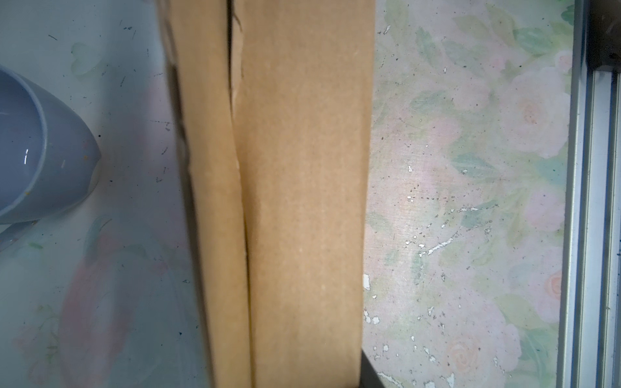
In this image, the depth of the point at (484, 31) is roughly 26.7 centimetres.
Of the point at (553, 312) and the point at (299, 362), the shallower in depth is the point at (299, 362).
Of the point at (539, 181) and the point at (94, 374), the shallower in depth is the point at (94, 374).
